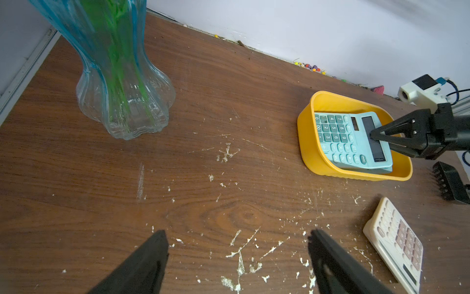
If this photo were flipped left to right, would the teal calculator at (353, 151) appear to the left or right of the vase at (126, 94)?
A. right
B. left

B

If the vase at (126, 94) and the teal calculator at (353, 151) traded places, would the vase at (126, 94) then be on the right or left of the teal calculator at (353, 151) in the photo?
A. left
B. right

B

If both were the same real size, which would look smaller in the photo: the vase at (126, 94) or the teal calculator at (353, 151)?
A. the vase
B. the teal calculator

B

